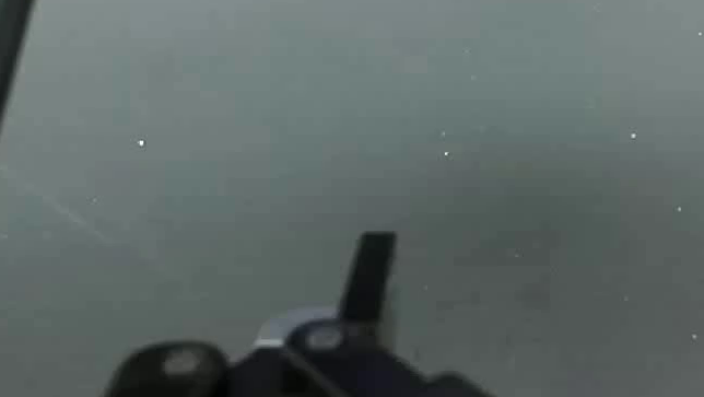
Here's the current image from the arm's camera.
Estimate the distance between the camera and the spot at pixel (453,280).
54.9cm
Depth of the spot at pixel (388,196) from the viewer?
53.9cm
If I'm looking through this camera, how far away is the spot at pixel (284,242)?
56.1cm
How far does the camera sit from the spot at pixel (431,12)?
49.9cm
